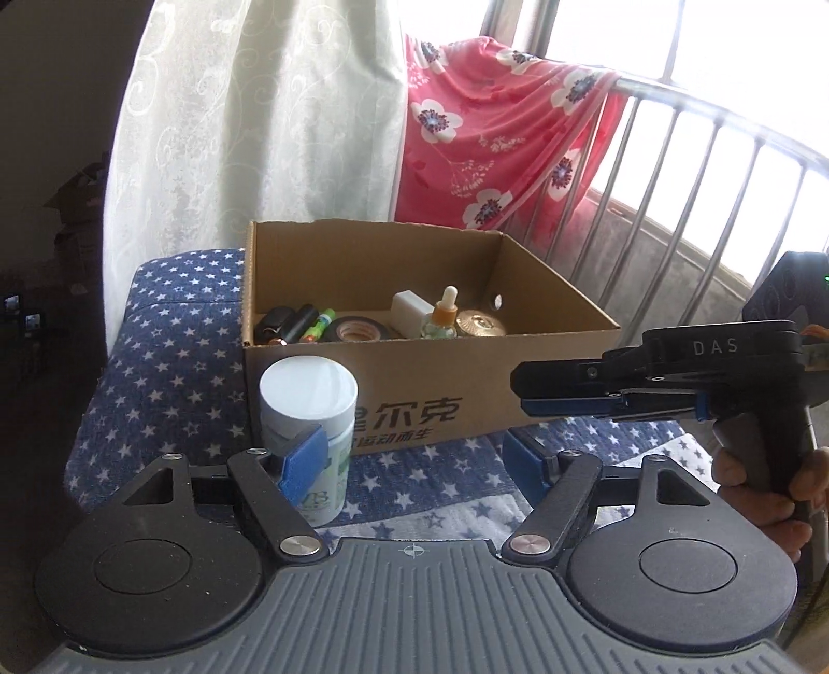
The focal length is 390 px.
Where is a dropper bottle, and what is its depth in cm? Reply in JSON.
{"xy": [439, 319], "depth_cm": 35.0}
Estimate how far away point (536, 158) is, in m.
1.22
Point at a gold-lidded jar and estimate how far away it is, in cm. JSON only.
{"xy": [480, 324], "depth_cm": 41.2}
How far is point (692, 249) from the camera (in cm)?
89.4
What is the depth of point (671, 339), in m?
0.13
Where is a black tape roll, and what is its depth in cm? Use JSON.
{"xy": [355, 330], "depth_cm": 41.7}
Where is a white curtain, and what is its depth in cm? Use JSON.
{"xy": [259, 130], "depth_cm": 78.2}
